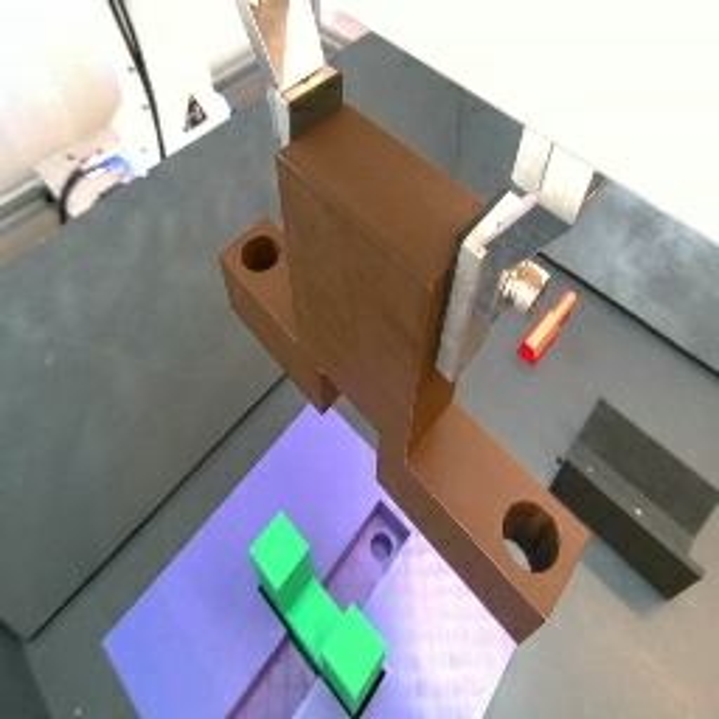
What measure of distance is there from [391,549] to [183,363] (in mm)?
241

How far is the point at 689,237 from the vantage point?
51.2 cm

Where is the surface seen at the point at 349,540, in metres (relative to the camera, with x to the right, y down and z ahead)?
(-0.001, 0.110, 0.361)

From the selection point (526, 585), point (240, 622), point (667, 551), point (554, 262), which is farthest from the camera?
point (554, 262)

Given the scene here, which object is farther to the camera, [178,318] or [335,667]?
[178,318]

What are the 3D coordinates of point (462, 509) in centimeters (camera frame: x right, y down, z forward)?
(4.2, 4.2, 16.6)

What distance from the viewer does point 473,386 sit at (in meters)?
0.50

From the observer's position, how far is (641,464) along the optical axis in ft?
1.41

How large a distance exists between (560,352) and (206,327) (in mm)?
405

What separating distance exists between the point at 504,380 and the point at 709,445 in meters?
0.21

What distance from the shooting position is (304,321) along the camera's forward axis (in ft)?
0.60

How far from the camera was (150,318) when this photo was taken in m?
0.42

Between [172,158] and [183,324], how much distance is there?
0.12 m

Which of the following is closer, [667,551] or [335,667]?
[335,667]

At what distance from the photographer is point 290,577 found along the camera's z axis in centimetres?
30.1

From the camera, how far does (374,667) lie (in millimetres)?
272

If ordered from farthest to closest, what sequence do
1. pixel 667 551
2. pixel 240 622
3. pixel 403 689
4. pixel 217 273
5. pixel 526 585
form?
pixel 217 273 > pixel 667 551 > pixel 240 622 > pixel 403 689 > pixel 526 585

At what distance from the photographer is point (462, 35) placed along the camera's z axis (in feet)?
0.24

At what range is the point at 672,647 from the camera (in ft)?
1.22

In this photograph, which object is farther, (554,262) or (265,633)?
(554,262)

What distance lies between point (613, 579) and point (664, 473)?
9.5cm

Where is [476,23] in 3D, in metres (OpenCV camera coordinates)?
(0.020, -0.042, 0.071)

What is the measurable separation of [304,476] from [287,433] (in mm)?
37
